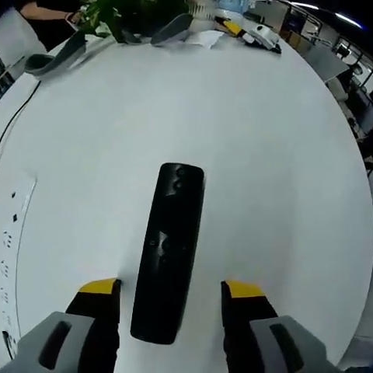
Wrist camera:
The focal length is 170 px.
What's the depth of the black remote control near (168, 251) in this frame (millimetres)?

The depth is 111 mm.

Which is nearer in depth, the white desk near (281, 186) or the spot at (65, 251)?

Should be the spot at (65, 251).

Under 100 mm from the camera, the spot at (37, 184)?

No

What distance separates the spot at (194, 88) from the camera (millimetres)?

Roughly 195 mm.

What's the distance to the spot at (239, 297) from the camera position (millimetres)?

Approximately 76 mm.

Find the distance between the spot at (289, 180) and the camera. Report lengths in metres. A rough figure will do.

Somewhere near 0.16 m.

